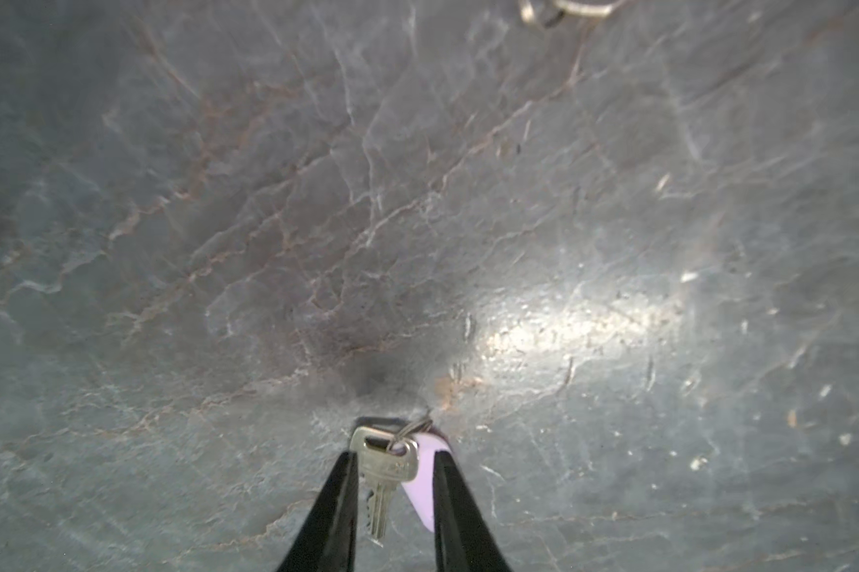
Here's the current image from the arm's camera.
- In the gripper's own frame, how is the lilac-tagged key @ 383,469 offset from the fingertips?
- 3 millimetres left, 22 millimetres down, 18 millimetres forward
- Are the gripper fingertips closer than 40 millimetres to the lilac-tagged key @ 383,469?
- yes
